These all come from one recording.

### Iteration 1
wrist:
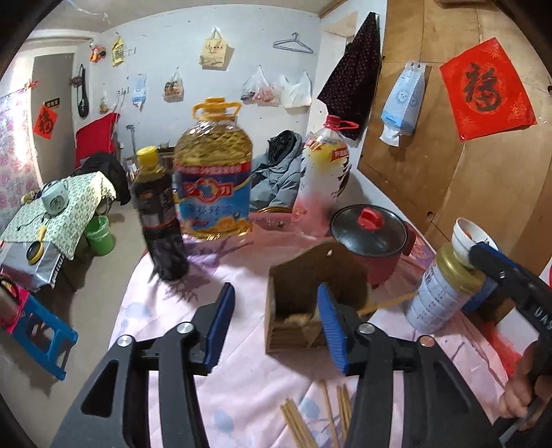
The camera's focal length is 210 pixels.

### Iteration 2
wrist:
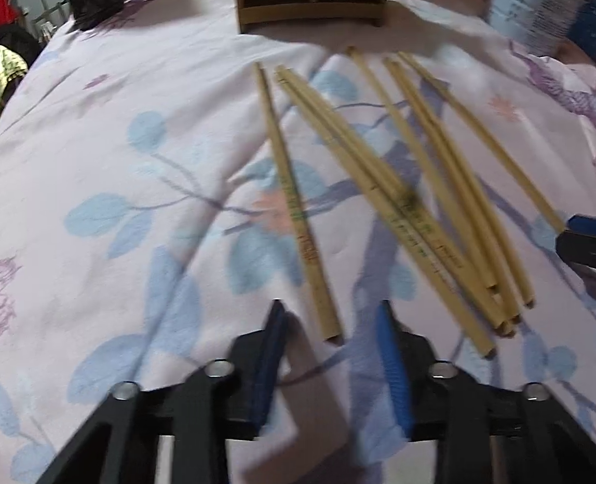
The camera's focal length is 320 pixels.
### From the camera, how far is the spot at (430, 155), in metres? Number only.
0.173

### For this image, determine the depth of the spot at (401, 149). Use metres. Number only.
0.174

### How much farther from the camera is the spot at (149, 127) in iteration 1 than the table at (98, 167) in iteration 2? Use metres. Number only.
1.718

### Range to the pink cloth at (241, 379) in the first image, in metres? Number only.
0.271

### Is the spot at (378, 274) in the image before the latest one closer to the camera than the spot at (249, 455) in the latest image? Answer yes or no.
No

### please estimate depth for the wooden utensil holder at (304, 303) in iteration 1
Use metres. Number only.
0.297

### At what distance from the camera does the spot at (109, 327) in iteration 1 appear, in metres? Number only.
0.881

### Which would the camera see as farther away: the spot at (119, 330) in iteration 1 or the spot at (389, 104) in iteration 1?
spot at (389, 104) in iteration 1

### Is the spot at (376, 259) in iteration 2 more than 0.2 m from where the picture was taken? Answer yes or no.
No

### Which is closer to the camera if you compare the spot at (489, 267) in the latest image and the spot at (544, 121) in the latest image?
spot at (489, 267) in the latest image

